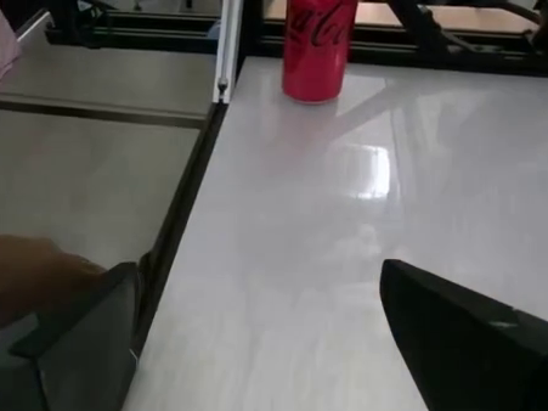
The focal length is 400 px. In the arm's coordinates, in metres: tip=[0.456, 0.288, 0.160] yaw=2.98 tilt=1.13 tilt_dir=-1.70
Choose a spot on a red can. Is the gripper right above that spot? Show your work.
Red can: at (316, 49)
Going straight down, the gripper lands: below the picture
Offset right in the picture ≈ 0.072 m
Offset up in the picture ≈ 0.317 m
Picture right, in the arm's axes = (cos(yaw), sin(yaw)) = (cos(2.98), sin(2.98)) = (-0.987, 0.161)
Picture up, in the arm's axes = (-sin(yaw), cos(yaw)) = (-0.161, -0.987)
Move = offset right · picture right + offset up · picture up = 0.072 · (-0.987, 0.161) + 0.317 · (-0.161, -0.987) = (-0.122, -0.301) m
Target = tip + move = (0.456, 0.288) + (-0.122, -0.301) = (0.334, -0.013) m
Distance to move = √((-0.122)² + (-0.301)²) = 0.325 m
Lined up (within 0.02 m)? 0.325 ≥ 0.02, so no
